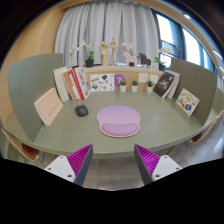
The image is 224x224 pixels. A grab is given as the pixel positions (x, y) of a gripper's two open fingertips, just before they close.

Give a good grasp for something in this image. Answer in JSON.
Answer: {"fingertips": [[74, 112], [89, 110]]}

